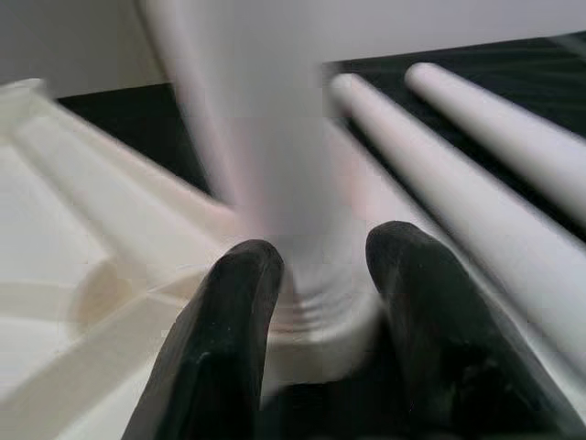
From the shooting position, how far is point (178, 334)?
6.4 cm

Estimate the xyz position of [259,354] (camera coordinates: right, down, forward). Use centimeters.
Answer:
(-0.6, 2.6, 7.0)

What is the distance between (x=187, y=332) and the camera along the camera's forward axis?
0.062m

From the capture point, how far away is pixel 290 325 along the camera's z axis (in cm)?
10.4

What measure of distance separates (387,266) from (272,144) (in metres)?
0.039

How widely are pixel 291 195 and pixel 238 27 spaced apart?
0.040 metres

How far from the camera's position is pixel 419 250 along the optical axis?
74 mm

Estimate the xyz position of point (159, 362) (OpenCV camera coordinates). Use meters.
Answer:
(-0.023, 0.025, 0.064)

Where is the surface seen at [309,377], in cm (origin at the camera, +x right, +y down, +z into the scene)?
(0.5, 4.9, 11.4)

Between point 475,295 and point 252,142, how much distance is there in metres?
0.057

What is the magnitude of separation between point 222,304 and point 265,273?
0.018m

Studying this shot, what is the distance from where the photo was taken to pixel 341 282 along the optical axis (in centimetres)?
10.8

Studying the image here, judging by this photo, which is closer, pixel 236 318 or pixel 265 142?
pixel 236 318

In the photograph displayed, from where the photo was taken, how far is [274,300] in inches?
3.48

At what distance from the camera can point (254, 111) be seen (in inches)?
3.35

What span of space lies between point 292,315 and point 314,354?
0.045ft

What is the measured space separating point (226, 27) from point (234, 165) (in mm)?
30

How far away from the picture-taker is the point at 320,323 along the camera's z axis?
105 mm

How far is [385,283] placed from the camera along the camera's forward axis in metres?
0.085
